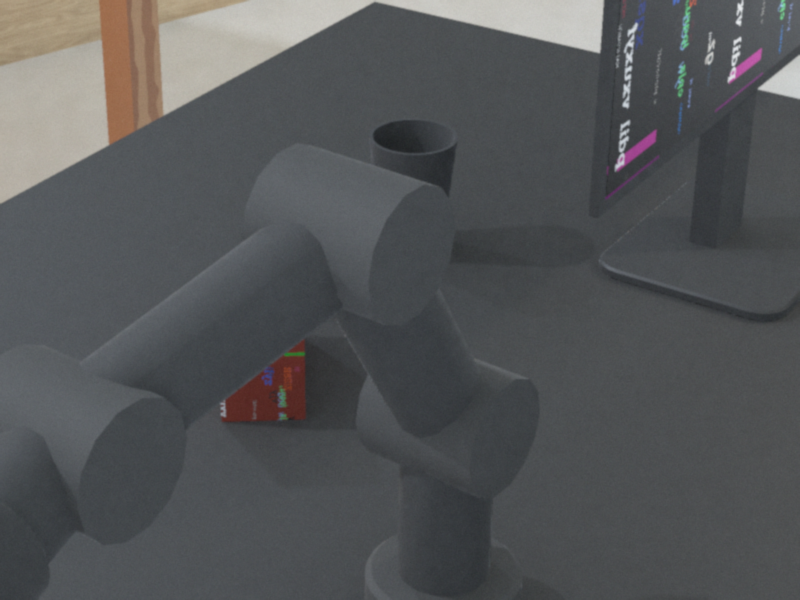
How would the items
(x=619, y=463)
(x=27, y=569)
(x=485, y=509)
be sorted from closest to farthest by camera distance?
(x=27, y=569) → (x=485, y=509) → (x=619, y=463)

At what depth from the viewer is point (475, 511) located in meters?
1.119

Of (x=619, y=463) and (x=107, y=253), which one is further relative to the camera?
(x=107, y=253)

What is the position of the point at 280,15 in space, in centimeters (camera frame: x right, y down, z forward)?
(-29.1, -69.4, 454.3)

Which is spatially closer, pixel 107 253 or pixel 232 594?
pixel 232 594

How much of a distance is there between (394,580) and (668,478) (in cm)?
25.7

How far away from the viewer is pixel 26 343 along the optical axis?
1.470 m

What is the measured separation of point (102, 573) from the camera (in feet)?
3.986

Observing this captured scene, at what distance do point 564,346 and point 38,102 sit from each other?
2.777 meters

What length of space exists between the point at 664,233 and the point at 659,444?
12.65 inches

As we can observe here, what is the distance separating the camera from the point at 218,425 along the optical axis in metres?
1.371

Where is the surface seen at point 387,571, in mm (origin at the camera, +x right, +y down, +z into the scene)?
(-8, 170, 1164)

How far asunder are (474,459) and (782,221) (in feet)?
2.219

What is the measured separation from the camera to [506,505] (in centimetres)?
128.8

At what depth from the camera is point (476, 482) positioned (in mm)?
1079

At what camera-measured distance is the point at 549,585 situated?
121.0 centimetres

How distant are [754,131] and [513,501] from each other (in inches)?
27.27

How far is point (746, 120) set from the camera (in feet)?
5.188

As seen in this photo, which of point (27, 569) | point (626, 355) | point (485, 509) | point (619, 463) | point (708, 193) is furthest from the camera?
point (708, 193)

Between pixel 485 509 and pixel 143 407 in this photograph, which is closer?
pixel 143 407

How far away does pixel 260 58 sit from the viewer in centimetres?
429.7

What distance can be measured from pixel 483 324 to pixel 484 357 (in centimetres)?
5.2

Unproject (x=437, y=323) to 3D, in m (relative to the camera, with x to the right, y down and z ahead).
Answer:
(0.020, 0.013, 1.011)
